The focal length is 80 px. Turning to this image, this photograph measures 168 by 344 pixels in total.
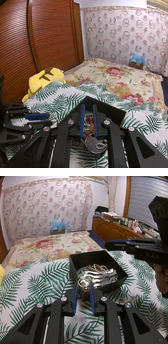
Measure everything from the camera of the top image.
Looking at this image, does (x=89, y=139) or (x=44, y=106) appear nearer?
(x=89, y=139)

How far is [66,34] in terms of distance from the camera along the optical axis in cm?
99.1

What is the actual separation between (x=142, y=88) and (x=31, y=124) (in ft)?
3.087

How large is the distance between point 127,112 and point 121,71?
0.946m

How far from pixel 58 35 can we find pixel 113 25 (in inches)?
53.54

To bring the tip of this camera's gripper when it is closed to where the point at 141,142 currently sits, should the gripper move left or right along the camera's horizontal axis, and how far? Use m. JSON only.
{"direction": "right", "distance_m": 0.042}

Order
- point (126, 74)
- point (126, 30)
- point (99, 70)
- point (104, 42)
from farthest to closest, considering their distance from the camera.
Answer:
1. point (104, 42)
2. point (126, 30)
3. point (99, 70)
4. point (126, 74)

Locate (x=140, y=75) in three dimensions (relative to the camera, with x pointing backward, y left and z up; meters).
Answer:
(-0.901, -0.785, 0.124)

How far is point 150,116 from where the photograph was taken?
18.2cm

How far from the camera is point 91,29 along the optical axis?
1.765m

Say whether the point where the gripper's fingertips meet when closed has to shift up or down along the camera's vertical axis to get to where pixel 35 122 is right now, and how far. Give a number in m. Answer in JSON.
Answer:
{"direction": "down", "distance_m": 0.032}

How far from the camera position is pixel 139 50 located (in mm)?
1390

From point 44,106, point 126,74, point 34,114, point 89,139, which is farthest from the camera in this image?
point 126,74

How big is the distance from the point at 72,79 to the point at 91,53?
5.216ft

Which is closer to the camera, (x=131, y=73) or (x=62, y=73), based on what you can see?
(x=62, y=73)

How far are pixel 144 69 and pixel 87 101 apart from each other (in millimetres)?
1977

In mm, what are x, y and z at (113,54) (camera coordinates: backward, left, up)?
(-1830, -751, 768)

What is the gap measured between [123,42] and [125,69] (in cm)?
94.3

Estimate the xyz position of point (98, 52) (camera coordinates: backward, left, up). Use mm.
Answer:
(-2048, -390, 885)

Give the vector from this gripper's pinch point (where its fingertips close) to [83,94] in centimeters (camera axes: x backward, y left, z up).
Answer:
(-19.8, 1.3, 0.0)

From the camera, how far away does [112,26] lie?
4.727 ft

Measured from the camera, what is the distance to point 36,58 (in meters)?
0.742

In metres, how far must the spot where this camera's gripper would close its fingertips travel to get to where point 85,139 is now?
0.110

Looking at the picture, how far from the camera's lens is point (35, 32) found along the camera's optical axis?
61.6cm

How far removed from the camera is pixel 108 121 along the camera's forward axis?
7.6 centimetres

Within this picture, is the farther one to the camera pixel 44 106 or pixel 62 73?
pixel 62 73

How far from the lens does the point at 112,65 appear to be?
1.200 meters
